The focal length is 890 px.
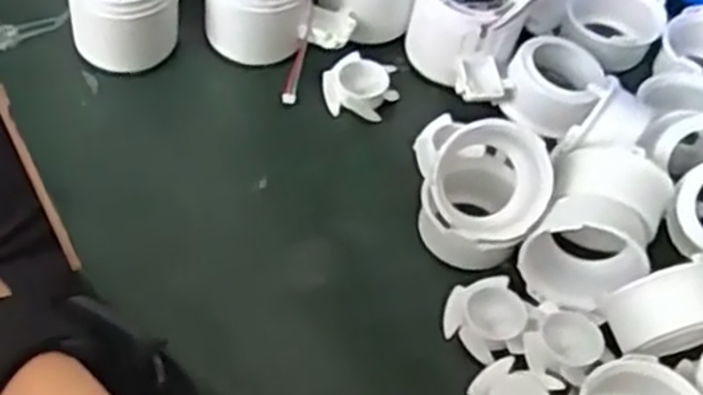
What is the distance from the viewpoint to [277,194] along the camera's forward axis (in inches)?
18.00

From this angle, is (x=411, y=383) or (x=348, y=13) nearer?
(x=411, y=383)

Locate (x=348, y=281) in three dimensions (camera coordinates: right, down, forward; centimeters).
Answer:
(-0.2, 4.0, 43.0)

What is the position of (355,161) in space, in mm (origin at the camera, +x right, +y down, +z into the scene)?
(1, -19, 478)

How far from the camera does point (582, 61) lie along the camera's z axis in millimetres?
504

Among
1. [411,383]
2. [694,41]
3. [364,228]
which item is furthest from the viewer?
[694,41]

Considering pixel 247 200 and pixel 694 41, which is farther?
pixel 694 41

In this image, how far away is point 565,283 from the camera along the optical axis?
1.449 ft

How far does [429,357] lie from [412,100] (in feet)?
0.53

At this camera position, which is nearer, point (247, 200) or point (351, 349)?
point (351, 349)

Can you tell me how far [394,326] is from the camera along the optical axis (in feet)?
1.38

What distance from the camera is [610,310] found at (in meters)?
0.41

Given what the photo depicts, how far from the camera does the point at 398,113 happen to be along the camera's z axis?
0.51 meters

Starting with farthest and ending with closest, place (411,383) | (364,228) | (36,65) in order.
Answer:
(36,65) → (364,228) → (411,383)

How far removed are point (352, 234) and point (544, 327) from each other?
0.10 m

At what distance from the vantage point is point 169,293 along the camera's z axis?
1.364 ft

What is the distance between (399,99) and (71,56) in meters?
0.19

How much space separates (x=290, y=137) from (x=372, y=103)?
0.05 m

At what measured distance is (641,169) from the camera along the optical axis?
43.6 centimetres

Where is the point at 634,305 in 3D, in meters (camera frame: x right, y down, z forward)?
(0.119, 0.047, 0.400)

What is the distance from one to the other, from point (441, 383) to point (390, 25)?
0.22 meters

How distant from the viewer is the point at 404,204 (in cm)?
45.7

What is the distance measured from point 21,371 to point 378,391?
0.691 feet
